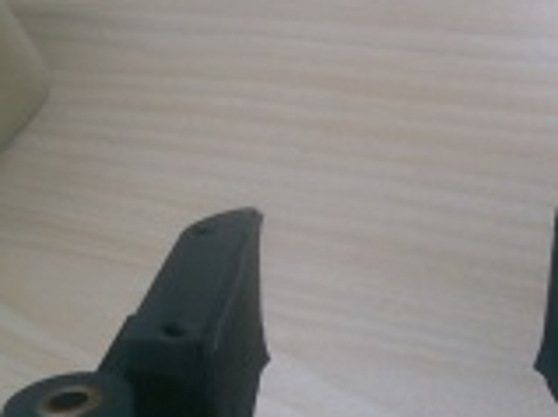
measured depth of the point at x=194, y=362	7cm.
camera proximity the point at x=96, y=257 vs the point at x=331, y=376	The point at x=331, y=376.
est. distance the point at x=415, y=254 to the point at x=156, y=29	16cm.
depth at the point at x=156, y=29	32cm.
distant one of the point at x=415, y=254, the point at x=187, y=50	The point at x=187, y=50.
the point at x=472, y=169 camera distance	23cm.
